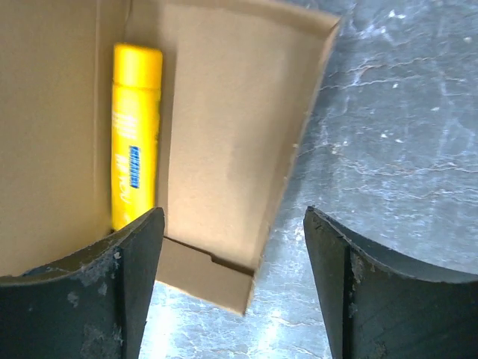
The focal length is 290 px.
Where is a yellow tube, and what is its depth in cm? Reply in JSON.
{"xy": [138, 65], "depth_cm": 17.2}
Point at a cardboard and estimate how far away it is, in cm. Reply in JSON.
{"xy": [244, 60], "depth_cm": 20.1}
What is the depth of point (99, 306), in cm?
8.1
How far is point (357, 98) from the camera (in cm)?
19.5
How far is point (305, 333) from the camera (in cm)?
25.7
